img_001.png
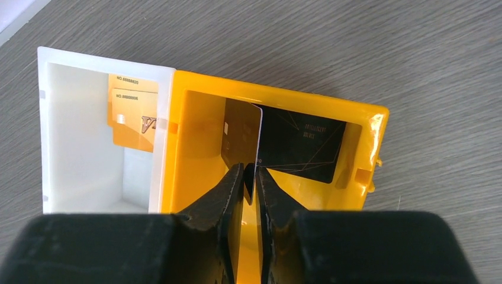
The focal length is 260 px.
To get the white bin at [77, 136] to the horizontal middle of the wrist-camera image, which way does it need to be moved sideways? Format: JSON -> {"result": "right"}
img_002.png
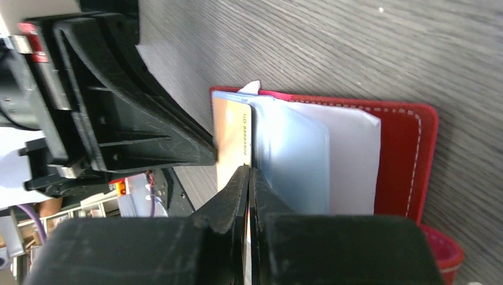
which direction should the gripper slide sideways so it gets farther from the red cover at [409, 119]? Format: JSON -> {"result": "left"}
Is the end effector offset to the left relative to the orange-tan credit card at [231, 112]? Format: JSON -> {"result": false}
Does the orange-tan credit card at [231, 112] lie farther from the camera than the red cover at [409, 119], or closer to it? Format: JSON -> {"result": "farther"}
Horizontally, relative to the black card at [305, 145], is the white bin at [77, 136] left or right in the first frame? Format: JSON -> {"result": "left"}
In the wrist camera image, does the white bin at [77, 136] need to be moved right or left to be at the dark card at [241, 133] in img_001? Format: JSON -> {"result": "right"}
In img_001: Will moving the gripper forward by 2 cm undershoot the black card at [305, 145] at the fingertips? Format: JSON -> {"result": true}
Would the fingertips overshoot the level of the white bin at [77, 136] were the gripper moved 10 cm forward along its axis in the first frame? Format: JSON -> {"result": true}
